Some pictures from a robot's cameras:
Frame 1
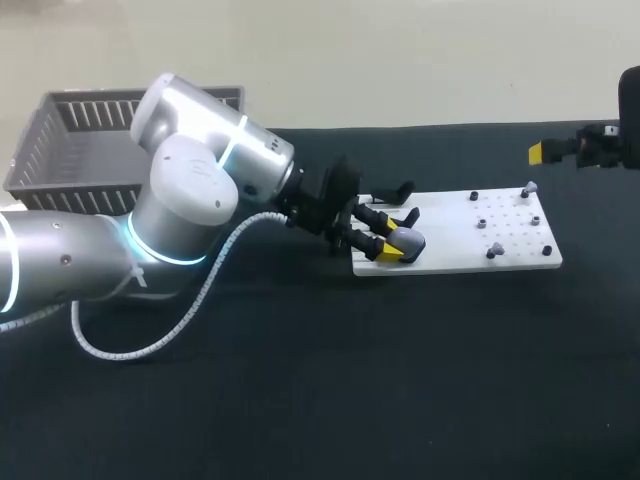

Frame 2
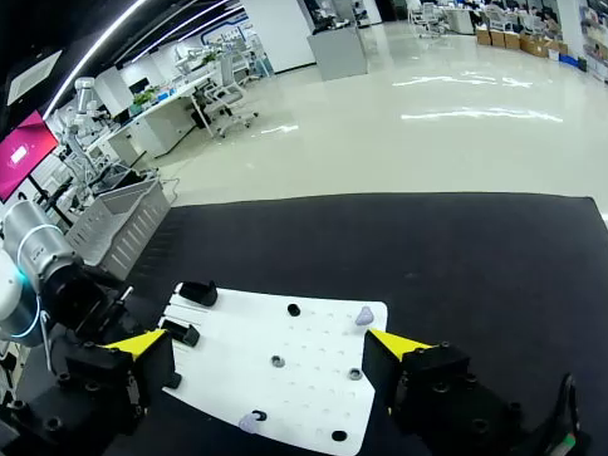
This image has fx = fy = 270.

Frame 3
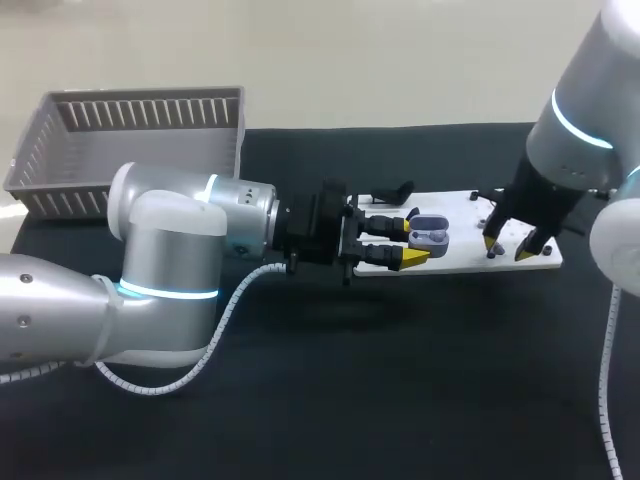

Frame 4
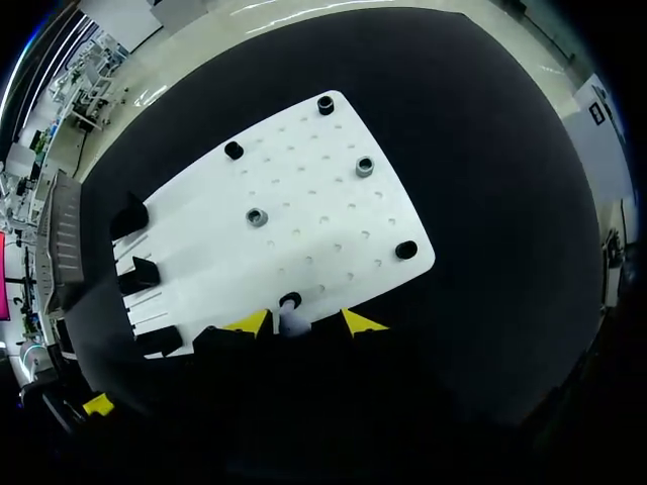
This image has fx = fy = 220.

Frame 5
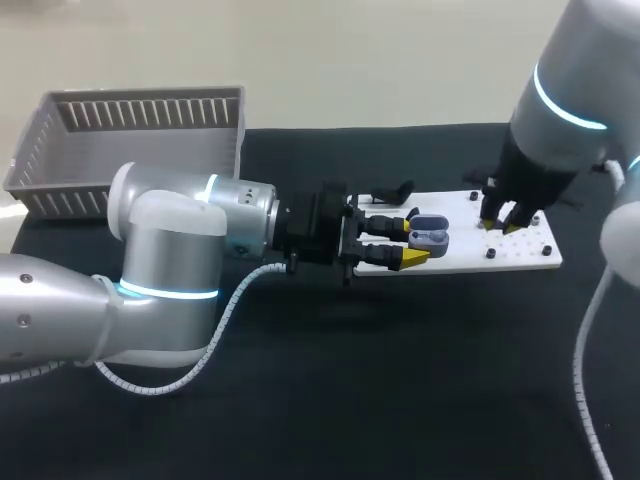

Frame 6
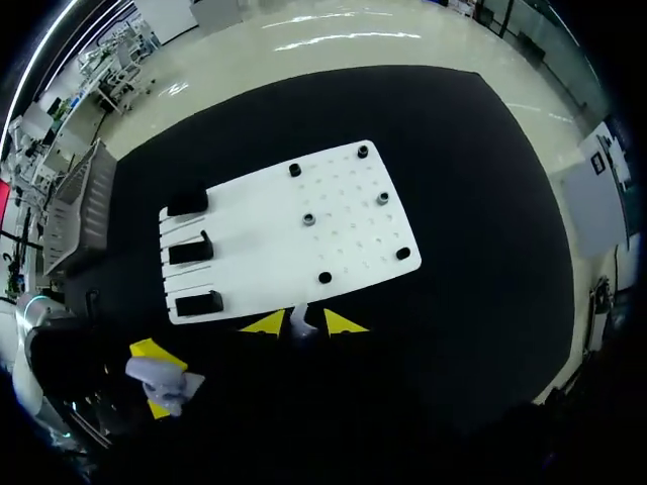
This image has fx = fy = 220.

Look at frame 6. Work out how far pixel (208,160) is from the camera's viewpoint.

around 0.26 meters

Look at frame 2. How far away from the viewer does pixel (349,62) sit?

around 3.14 meters

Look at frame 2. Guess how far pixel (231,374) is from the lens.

around 0.25 meters

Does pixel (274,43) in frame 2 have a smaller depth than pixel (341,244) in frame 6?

no

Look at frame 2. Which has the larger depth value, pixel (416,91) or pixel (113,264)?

pixel (416,91)

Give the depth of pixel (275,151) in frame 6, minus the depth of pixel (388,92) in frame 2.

-2.33 meters

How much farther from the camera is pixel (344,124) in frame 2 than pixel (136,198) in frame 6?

2.02 meters

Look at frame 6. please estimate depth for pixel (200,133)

around 0.28 meters

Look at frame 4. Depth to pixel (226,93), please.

around 0.18 meters

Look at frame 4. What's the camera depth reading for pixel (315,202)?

around 0.14 meters

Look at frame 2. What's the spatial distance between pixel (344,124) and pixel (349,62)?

around 1.64 meters

